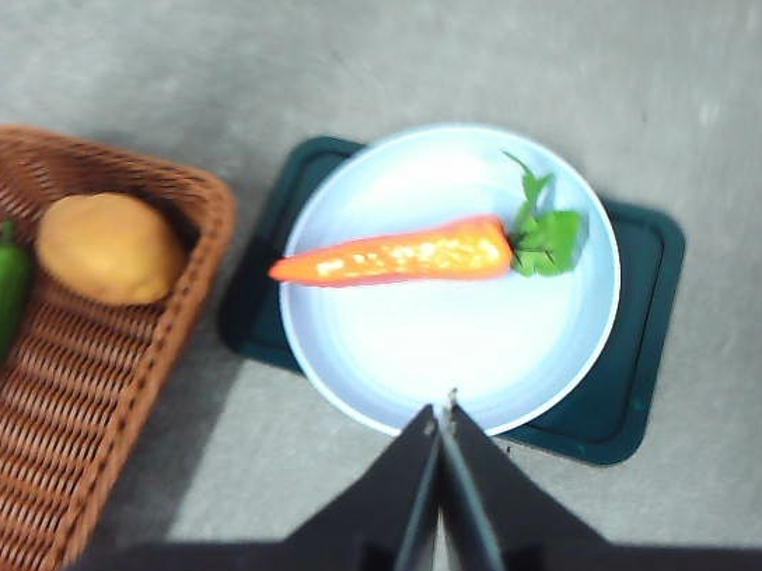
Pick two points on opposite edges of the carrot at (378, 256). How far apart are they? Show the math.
True size: about 13.6 cm
Edge pixels: (273, 266), (508, 244)
Size in the image = sqrt((508 - 273)^2 + (266 - 244)^2) = 236 px
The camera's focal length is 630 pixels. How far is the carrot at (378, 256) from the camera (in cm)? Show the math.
Depth = focal length * true size / size in the image = 630 * 13.6 / 236 = 36.3 cm
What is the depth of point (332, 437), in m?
0.375
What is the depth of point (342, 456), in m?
0.371
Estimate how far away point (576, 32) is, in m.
0.463
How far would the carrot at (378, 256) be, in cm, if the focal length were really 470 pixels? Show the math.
Depth = focal length * true size / size in the image = 470 * 13.6 / 236 = 27.1 cm
